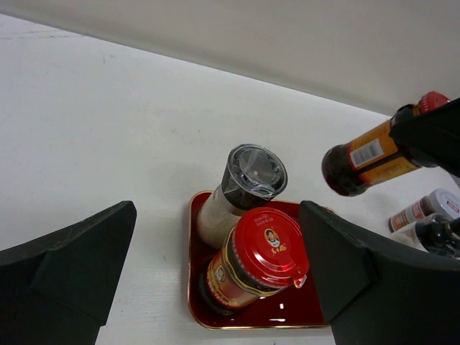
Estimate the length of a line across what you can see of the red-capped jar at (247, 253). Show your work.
True size ≈ 6.4 cm
Edge pixels: (236, 224), (264, 297)
Size in pixels = √((264 − 236)² + (297 − 224)²) = 78 px
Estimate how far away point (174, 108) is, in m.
0.484
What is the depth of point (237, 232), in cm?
21.7
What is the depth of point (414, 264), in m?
0.065
